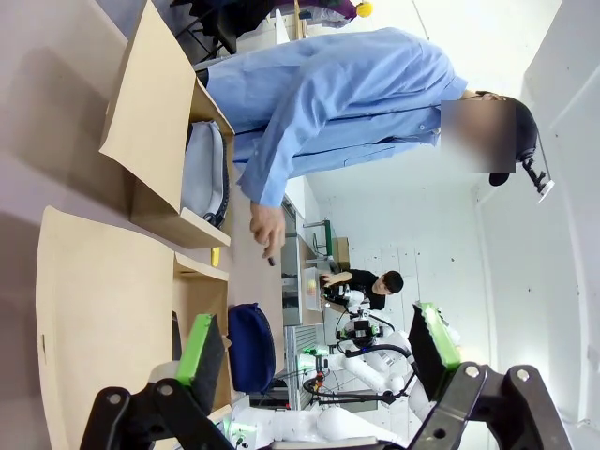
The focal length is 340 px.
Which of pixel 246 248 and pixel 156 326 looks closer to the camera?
pixel 156 326

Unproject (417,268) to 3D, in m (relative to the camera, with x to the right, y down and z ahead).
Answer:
(1.321, 0.433, 3.650)

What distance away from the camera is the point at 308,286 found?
2241 mm

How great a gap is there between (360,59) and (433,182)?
11.683 ft

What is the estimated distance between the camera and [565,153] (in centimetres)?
200.3

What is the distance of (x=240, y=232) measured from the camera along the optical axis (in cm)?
89.1

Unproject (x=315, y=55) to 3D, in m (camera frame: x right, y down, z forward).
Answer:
(0.033, -0.375, 0.667)

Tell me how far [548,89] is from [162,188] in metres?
2.97

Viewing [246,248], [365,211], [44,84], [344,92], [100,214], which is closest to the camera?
[44,84]

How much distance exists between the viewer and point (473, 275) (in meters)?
3.46

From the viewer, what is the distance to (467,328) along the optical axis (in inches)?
128.67

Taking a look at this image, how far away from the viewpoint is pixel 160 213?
436 mm

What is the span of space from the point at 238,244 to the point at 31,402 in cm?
66.7

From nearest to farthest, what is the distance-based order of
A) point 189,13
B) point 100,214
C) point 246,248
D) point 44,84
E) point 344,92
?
point 44,84 < point 100,214 < point 344,92 < point 246,248 < point 189,13

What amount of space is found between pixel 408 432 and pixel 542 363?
4.859ft

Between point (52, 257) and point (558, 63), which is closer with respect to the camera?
point (52, 257)

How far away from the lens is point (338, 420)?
87.1 centimetres

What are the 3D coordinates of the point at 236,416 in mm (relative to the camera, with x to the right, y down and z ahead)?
(-201, 595, 961)

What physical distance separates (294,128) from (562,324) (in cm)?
265.8

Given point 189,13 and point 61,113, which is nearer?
point 61,113

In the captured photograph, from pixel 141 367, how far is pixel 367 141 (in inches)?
28.30

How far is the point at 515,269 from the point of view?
9.316ft

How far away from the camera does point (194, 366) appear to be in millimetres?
103
